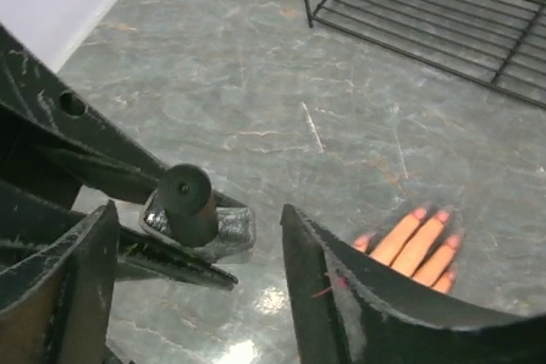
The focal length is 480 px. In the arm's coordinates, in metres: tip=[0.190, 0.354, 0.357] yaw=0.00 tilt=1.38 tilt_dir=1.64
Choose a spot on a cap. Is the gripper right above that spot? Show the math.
Cap: pixel (185, 193)
Going straight down, the gripper lands at: (200, 218)
Offset right in the image ≈ 0.003 m
Offset up in the image ≈ 0.000 m
Image right, in the arm's axes = (cos(yaw), sin(yaw)) = (cos(0.00), sin(0.00)) = (1.000, 0.000)
Image up, in the arm's axes = (-sin(yaw), cos(yaw)) = (0.000, 1.000)
Move = offset right × image right + offset up × image up = 0.003 × (1.000, 0.000) + 0.000 × (0.000, 1.000) = (0.003, 0.000) m
New position = tip + move = (0.190, 0.354) + (0.003, 0.000) = (0.193, 0.354) m
Length of the move = √(0.003² + 0.000²) = 0.003 m
Lined up (within 0.02 m)? 0.003 < 0.02, so yes
